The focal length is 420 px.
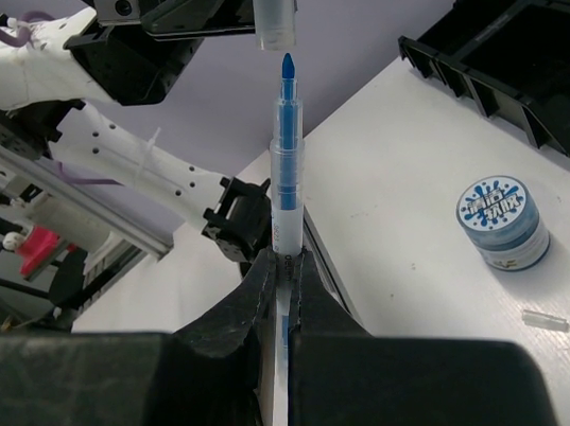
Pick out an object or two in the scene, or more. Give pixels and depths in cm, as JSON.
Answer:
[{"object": "thin white pen", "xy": [286, 183], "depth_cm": 12.3}, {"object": "tin", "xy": [502, 220], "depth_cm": 34.5}]

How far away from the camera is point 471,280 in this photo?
1.340ft

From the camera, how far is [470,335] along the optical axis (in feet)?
1.245

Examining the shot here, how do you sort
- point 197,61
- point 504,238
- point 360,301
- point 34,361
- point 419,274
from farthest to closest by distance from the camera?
point 197,61 > point 360,301 > point 419,274 > point 504,238 > point 34,361

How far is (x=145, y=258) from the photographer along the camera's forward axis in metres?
0.924

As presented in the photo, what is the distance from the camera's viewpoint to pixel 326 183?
0.657 meters

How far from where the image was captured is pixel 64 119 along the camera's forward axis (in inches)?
17.89

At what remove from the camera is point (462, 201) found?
1.258 feet

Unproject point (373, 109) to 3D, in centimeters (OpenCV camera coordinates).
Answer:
(14.8, -17.3, 68.9)

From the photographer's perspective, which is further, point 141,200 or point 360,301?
point 141,200

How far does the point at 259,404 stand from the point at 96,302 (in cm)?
99.8

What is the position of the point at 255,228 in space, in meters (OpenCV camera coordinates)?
(-0.036, 0.019, 0.513)

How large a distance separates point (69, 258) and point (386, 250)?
1628 millimetres

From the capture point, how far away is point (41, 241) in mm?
1363

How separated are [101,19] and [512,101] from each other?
39.1cm

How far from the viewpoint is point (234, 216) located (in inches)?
19.74

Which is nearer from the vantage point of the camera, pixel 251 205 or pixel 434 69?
pixel 251 205

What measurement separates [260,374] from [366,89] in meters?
0.729
